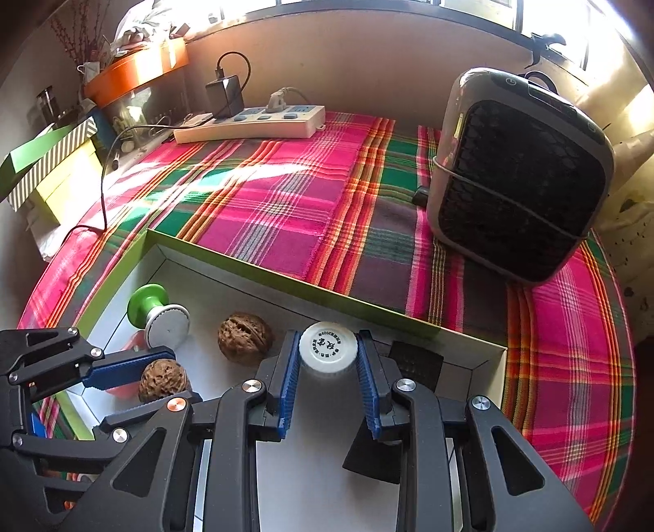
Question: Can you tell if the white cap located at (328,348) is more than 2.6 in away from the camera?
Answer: yes

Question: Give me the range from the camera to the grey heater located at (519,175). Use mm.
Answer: 99 mm

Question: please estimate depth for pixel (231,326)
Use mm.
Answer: 120 mm

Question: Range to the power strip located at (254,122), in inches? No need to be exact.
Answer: 11 in

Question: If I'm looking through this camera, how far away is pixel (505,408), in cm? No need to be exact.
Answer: 10 cm

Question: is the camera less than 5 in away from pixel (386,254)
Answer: no

